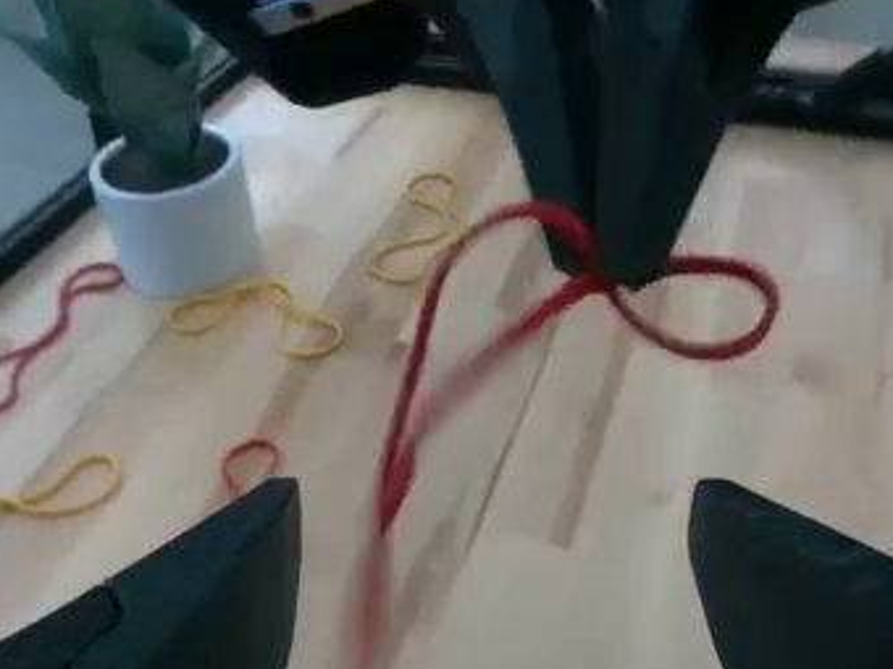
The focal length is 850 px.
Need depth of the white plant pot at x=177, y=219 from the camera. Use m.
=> Around 0.506m.
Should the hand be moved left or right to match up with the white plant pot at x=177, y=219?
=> Pretty sure it's left.
